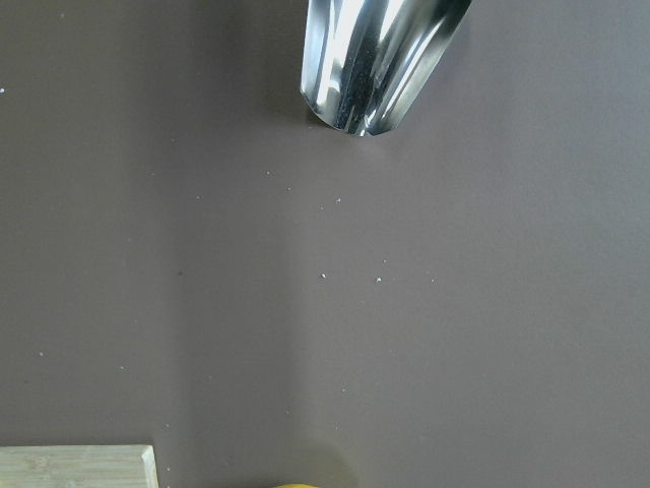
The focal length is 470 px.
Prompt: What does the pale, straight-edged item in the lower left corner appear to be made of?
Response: Wood, possibly bamboo.

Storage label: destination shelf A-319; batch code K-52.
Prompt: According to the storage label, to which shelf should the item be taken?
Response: The item should be taken to shelf A-319.

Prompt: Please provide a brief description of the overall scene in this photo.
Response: A shiny, curved metal scoop-like object extends from the top edge over a plain greyish-brown surface scattered with tiny pale specks. The corner of a light wooden board is visible at the lower left, and a small part of something yellow appears at the bottom edge.

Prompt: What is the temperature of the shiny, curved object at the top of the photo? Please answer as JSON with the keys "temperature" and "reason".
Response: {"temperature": null, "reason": "The temperature of the object cannot be determined from a photo."}

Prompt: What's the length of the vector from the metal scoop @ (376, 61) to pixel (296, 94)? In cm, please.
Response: 6.3

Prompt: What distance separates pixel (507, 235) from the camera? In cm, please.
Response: 32.9

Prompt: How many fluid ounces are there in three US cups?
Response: 24 US fluid ounces.

